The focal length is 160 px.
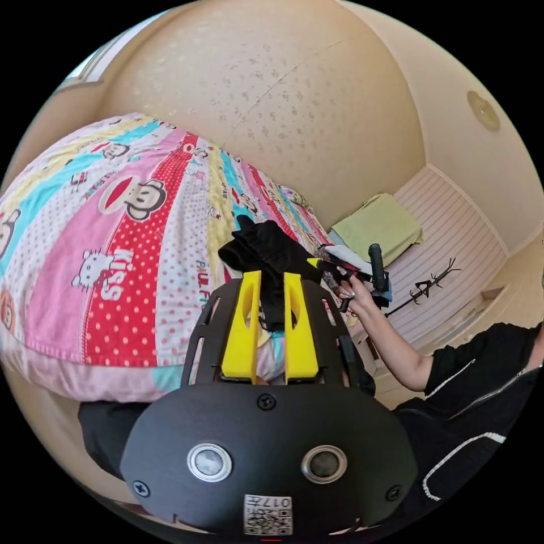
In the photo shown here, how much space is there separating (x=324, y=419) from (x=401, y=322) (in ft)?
9.135

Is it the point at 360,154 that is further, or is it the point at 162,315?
the point at 360,154

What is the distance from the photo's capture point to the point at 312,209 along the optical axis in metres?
1.667

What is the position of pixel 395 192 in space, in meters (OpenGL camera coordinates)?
(2.063, 1.446, -2.009)

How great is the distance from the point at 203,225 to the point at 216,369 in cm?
39.3

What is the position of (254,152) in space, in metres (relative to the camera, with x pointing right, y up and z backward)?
(-0.174, 1.115, -1.160)

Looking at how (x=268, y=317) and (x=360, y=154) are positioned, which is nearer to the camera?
(x=268, y=317)

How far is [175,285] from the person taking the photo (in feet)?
0.768

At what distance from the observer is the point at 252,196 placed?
812 mm

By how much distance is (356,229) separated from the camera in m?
2.091

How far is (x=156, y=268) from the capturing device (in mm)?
227

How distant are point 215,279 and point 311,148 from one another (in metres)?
1.667

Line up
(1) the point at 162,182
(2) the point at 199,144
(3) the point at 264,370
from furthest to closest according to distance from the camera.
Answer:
(2) the point at 199,144
(1) the point at 162,182
(3) the point at 264,370

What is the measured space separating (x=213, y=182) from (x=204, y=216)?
276mm

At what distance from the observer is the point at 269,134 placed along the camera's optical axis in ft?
3.458

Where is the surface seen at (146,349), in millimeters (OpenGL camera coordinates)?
(-164, -91, -155)

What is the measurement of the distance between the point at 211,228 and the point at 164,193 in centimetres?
17.1

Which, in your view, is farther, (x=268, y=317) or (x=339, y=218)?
(x=339, y=218)

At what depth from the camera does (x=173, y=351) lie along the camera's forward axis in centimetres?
18.0

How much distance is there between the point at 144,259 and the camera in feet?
0.727

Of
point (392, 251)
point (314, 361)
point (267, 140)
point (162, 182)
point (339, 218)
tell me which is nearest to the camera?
point (314, 361)

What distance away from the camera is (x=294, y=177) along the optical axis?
149.5 centimetres

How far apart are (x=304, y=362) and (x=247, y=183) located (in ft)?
3.677
